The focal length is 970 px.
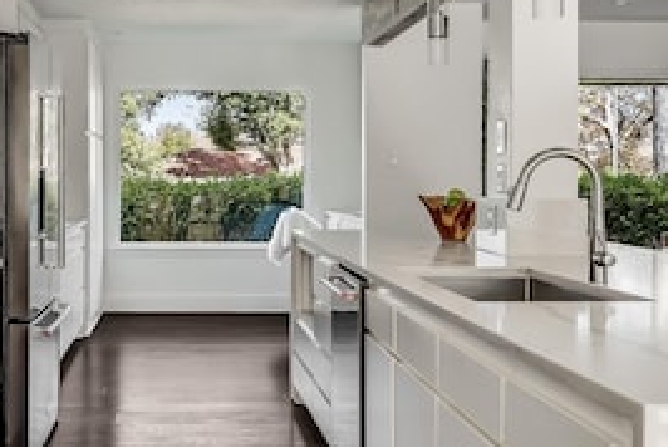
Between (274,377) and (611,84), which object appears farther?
(611,84)

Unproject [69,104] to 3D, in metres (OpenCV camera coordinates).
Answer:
(-1.93, -0.87, 6.86)

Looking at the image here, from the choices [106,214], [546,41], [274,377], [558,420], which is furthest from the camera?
[106,214]

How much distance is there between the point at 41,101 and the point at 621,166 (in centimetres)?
658

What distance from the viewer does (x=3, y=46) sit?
372cm

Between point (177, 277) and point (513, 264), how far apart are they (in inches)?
211

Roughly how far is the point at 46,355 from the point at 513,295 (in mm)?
2073

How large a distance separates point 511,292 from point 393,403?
61cm

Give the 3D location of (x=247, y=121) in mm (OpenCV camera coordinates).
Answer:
(-767, -895, 8477)

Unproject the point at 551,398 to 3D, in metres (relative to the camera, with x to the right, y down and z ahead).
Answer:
(0.34, 0.28, 1.65)

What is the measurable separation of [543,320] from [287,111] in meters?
6.69

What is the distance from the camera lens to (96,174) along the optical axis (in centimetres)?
753

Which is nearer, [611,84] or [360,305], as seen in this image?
[360,305]

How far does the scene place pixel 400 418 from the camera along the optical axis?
2780 mm

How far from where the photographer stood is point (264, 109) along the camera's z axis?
8.49 meters

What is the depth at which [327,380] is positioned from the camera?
4028 millimetres

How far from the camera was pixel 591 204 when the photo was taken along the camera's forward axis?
9.92 ft

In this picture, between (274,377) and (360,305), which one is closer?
(360,305)

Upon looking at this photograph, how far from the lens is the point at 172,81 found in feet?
27.0

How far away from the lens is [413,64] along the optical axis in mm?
6603

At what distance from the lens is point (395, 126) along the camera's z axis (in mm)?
6593

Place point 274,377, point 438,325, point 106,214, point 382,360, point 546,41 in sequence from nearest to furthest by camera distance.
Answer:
point 438,325
point 382,360
point 546,41
point 274,377
point 106,214

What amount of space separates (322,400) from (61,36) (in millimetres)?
3924
